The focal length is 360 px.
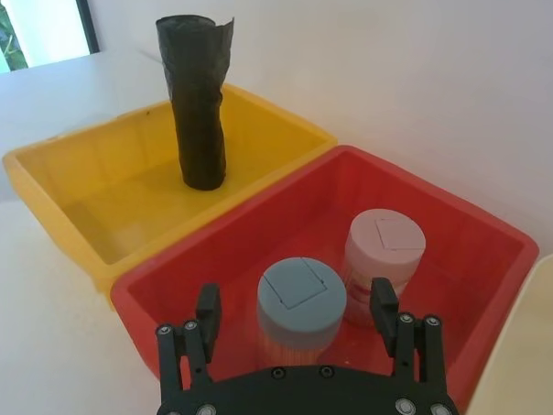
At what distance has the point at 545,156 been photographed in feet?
0.98

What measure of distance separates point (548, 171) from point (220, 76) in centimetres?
29.4

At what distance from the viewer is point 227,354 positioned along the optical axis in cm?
25.8

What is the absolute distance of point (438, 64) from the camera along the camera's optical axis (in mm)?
333

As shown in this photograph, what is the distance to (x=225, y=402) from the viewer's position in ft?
0.33

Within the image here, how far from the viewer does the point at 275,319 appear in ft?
0.61

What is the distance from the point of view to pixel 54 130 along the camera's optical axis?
47.3cm

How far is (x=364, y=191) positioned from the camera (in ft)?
1.13

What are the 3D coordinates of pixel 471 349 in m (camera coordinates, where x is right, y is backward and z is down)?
(0.105, -0.191, 0.077)

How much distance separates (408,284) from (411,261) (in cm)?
9.0

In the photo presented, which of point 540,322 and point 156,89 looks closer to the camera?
point 540,322

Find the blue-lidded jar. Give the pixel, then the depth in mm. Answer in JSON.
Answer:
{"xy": [298, 307], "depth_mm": 191}

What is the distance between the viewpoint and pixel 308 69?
0.44m

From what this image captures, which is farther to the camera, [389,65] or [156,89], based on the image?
[156,89]

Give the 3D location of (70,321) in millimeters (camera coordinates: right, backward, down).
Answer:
(-155, -271, 86)

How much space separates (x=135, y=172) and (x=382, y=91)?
0.924 ft

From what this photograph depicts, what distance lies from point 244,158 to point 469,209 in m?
0.25

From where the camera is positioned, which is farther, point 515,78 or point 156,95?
point 156,95
